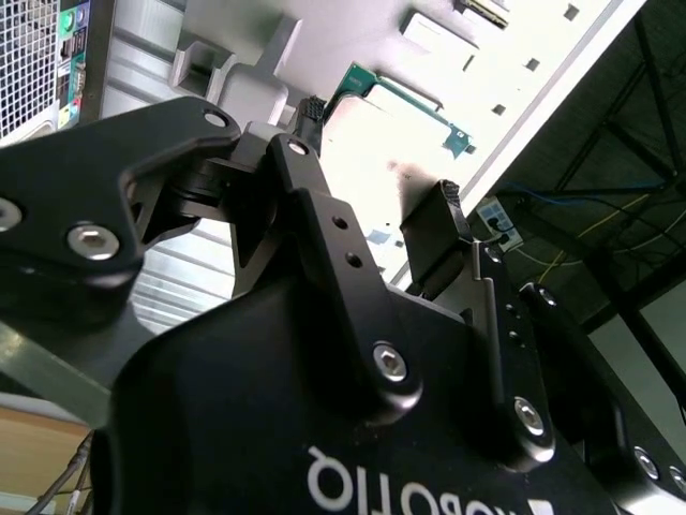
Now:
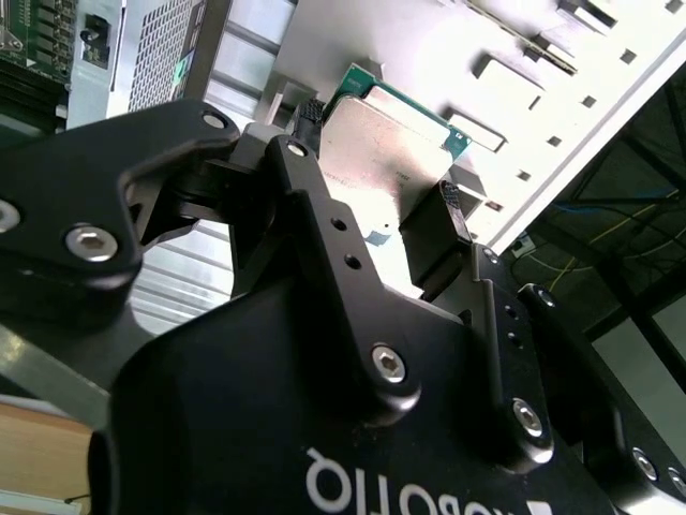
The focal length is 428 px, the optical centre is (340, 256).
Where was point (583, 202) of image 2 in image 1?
[569, 193]
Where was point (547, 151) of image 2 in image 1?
[492, 121]
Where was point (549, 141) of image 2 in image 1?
[494, 109]
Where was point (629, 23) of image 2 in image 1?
out of view
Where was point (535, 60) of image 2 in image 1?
[461, 12]
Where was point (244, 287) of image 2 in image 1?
on the gripper
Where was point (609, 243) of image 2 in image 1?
[598, 236]
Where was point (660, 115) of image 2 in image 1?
[648, 105]
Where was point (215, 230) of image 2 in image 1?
hidden
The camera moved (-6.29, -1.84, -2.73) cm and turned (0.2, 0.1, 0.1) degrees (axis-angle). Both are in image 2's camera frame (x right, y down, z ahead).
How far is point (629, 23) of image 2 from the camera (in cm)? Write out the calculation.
Match in image 1: out of view, so can't triangulate
Estimated depth: about 32.0 cm
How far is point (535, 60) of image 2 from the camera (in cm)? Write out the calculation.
Match in image 1: (461, 12)
Lens distortion: small
Corrected for the turn = (461, 12) rotated by (-0.2, -0.1, -0.1) degrees = (460, 14)
Disparity in x = 460 - 535 = -75 px
Pixels from centre = 460 - 340 = 120 px
Depth = (focal length * move right - pixels from centre * move ahead) / disparity = (428 * (-6.29) - 120 * (-2.73)) / (-75) = (-2692.12 - (-327.6)) / (-75) = -2364.52 / (-75) = 31.5 cm
